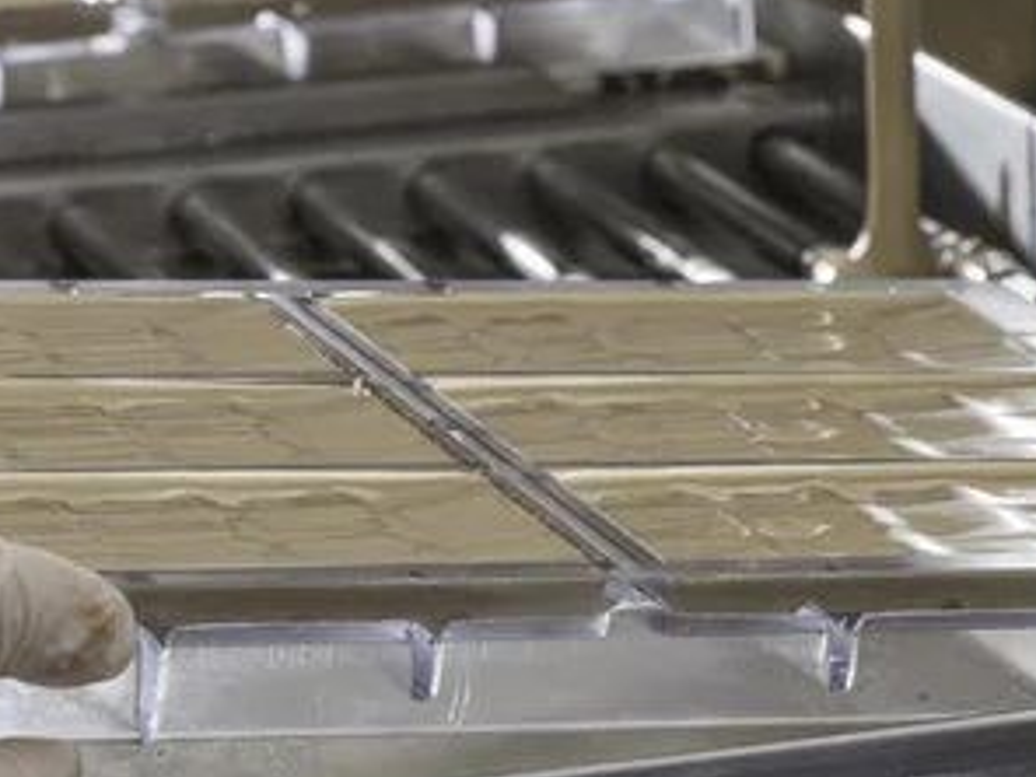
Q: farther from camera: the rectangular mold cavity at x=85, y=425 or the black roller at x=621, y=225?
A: black roller
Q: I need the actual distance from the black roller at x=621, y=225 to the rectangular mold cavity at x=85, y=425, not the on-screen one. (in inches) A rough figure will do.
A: 8
